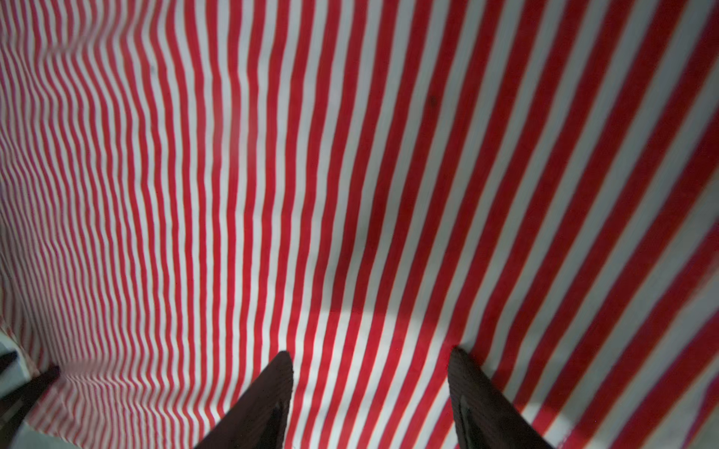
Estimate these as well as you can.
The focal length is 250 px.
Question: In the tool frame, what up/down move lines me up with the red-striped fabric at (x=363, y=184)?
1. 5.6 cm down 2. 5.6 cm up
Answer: 2

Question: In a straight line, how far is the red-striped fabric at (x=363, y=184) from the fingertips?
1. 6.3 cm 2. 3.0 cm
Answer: 1

